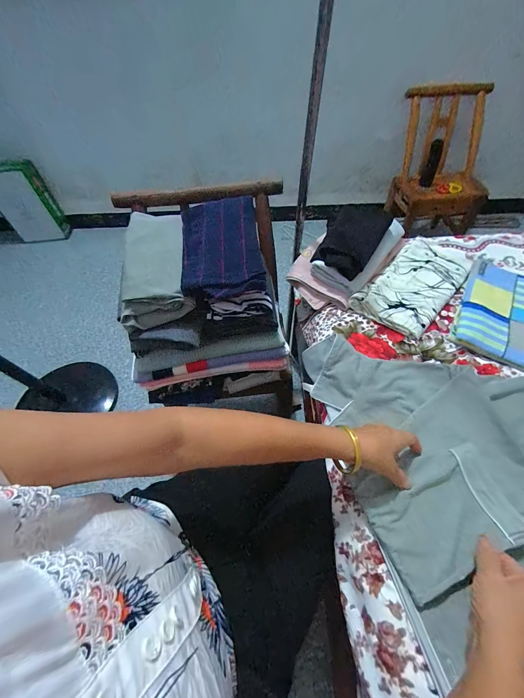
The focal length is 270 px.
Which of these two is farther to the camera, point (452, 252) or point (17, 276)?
point (17, 276)

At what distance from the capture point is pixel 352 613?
355mm

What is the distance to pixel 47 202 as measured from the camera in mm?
1438

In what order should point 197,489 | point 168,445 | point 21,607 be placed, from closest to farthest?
1. point 21,607
2. point 168,445
3. point 197,489

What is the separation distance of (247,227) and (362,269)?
248mm

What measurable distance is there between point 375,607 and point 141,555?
0.299m

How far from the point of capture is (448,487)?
0.371 meters

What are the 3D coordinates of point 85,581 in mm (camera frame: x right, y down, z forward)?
(-111, 146, 171)

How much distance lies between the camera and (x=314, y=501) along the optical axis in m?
0.438

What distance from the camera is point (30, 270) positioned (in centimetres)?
147.6

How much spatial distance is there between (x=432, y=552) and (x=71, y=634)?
0.373 metres

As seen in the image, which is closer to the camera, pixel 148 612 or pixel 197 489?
pixel 148 612

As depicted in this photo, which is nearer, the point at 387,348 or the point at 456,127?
the point at 387,348

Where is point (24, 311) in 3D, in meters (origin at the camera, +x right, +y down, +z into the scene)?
(-1.097, -0.174, 1.261)

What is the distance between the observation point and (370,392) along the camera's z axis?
458 millimetres

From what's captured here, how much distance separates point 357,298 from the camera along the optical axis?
566mm

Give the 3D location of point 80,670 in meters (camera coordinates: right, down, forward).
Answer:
(-0.102, 0.181, 0.153)

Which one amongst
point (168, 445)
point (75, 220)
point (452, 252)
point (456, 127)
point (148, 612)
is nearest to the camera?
point (148, 612)

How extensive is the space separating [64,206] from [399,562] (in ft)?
6.347

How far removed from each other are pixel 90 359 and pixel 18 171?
914 millimetres

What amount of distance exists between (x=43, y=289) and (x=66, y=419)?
1511 mm

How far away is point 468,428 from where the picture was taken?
416 millimetres

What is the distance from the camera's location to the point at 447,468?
1.263 feet
